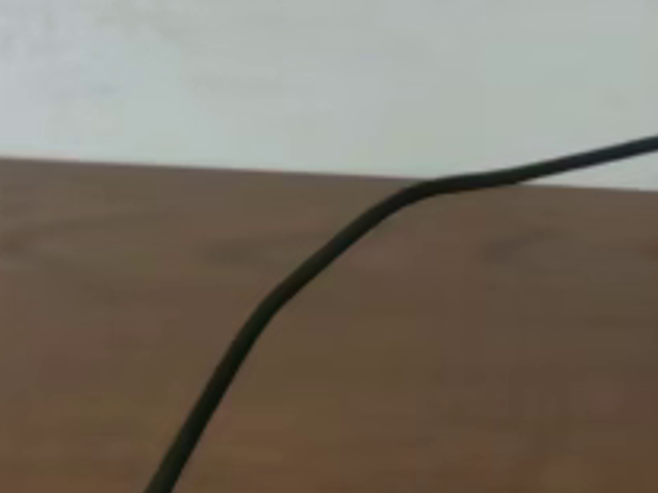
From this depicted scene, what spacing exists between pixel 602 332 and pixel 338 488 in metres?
0.149

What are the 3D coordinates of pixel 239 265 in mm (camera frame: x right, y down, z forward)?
(-40, 10, 532)

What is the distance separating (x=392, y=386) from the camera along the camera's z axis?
1.391ft

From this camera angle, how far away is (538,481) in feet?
1.178

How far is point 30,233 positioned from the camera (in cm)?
58.2

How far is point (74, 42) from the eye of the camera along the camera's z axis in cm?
61.5

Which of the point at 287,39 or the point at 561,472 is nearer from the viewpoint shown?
the point at 561,472

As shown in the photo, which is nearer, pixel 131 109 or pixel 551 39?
pixel 551 39

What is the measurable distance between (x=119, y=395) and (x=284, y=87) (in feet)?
0.763

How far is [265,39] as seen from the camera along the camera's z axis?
0.595 meters

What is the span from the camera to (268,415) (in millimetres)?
414

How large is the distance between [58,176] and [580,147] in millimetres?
298

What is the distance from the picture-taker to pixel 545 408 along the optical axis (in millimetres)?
399

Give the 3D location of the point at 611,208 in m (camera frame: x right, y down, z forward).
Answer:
(0.157, -0.022, 0.562)

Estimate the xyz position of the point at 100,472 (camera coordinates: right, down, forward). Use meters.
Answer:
(-0.079, 0.082, 0.393)

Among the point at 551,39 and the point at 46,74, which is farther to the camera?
the point at 46,74

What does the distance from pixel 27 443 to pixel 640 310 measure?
261 millimetres

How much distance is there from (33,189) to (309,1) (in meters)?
0.189

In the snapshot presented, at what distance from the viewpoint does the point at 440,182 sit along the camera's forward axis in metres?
0.602

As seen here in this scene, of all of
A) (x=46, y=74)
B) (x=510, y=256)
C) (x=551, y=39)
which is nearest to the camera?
(x=510, y=256)

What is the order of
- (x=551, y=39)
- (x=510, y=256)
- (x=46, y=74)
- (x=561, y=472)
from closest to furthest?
(x=561, y=472), (x=510, y=256), (x=551, y=39), (x=46, y=74)

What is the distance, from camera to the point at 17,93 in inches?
24.98

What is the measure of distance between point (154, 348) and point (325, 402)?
0.087 m
